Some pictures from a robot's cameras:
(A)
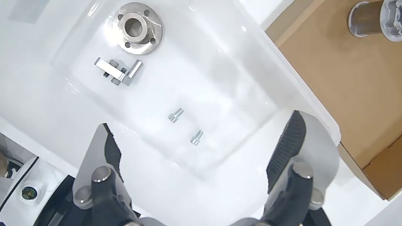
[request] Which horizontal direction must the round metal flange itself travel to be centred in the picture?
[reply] Right
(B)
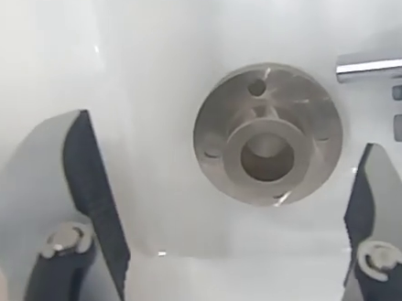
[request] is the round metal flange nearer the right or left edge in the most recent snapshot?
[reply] Right
